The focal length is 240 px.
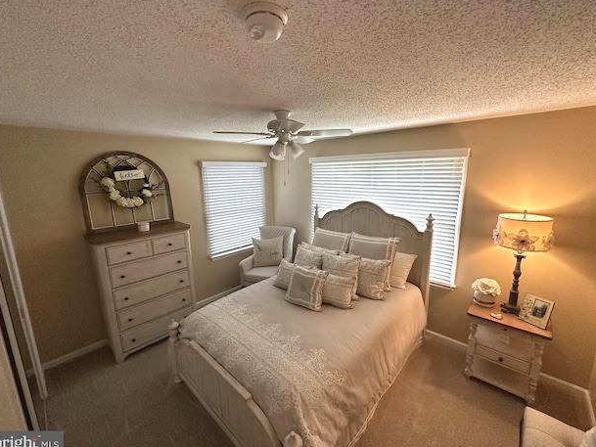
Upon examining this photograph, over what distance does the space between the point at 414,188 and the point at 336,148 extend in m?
1.19

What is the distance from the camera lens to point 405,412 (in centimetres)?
197

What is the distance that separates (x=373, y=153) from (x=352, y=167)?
33 cm

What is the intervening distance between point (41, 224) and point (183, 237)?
1235mm

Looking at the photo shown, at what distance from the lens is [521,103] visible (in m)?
1.73

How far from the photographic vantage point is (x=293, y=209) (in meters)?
4.07

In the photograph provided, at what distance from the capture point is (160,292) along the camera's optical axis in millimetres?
2757

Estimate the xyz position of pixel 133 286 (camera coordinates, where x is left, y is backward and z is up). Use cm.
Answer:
(170, -255, -65)

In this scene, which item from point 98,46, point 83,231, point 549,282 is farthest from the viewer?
point 83,231

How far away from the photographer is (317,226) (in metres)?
3.41

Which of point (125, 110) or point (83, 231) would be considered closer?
point (125, 110)

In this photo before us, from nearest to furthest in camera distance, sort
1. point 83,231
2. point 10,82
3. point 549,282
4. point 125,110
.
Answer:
1. point 10,82
2. point 125,110
3. point 549,282
4. point 83,231

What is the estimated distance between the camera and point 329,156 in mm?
3429

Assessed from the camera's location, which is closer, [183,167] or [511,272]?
[511,272]

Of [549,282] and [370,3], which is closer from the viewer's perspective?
[370,3]

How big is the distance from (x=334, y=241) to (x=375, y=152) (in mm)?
1211

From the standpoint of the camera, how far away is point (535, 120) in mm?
2028

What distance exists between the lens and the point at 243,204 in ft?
13.0

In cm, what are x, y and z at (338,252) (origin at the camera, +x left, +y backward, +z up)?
(-44, -269, -32)

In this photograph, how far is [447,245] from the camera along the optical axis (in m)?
2.62

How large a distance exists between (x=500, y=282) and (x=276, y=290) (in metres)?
2.20

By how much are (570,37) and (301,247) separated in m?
2.40

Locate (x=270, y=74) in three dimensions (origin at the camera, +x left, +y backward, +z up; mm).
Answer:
(135, -1203, 737)
